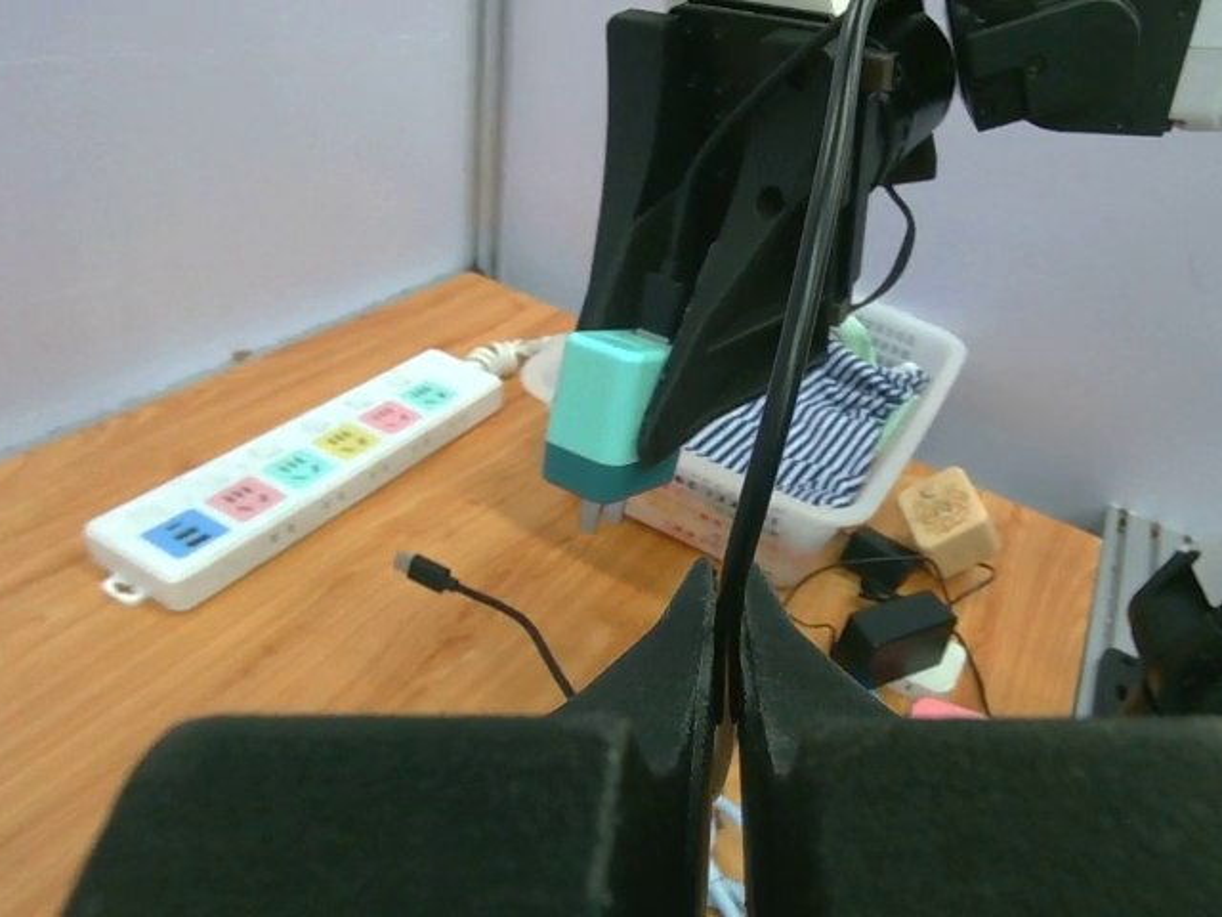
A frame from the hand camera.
(1) Need to know how long the white socket strip is before moving on. Answer in centimetres.
Solution: Roughly 30.4 centimetres at its longest.
(2) At what distance from the camera does the white socket strip appear in centimetres?
Solution: I'd say 49.2 centimetres.
